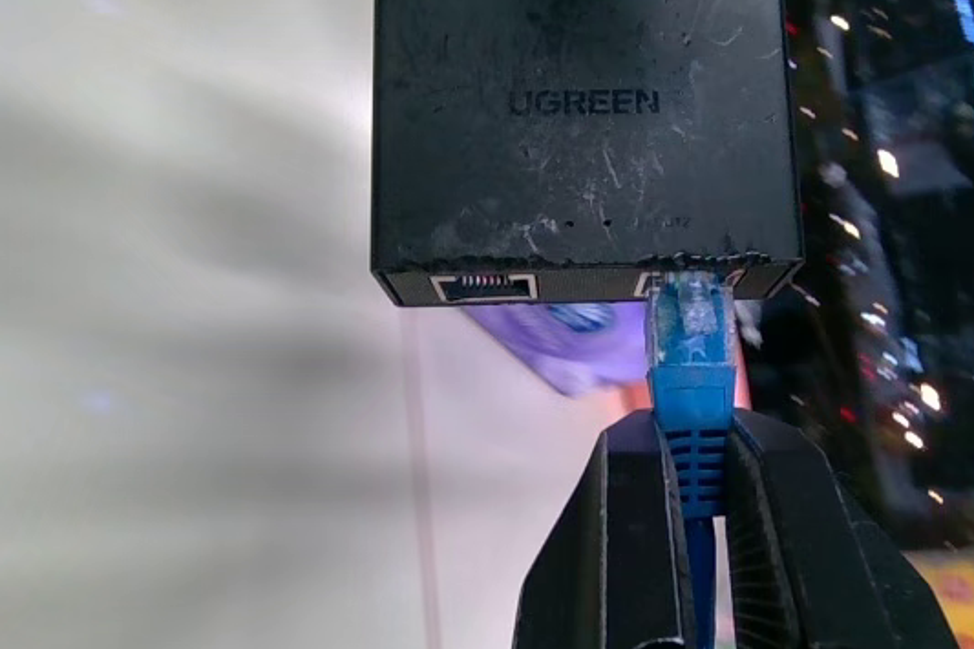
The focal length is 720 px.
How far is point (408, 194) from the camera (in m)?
0.091
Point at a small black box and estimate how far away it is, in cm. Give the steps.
Position in the image: (583, 123)
Edges: (375, 131), (790, 124)
Size in pixels = √((790 - 375)² + (131 - 124)²) = 415 px
Real size ≈ 5.5 cm
Distance from the camera = focal length · real size / size in pixels = 720 · 5.5 / 415 = 9.5 cm
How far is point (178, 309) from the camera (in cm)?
18.8
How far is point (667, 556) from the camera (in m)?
0.067
